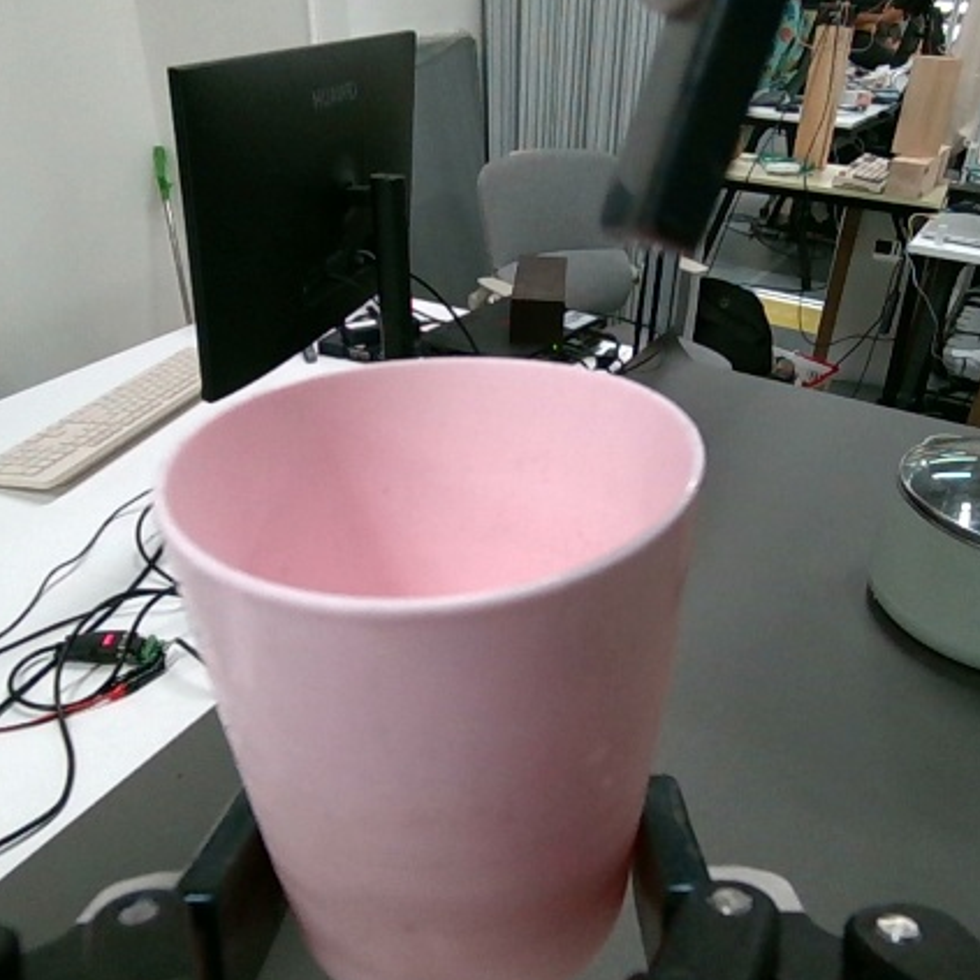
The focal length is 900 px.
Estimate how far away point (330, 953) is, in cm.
13.4
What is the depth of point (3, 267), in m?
2.199
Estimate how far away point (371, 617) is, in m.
0.086
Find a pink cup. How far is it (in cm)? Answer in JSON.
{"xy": [432, 554], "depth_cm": 15.8}
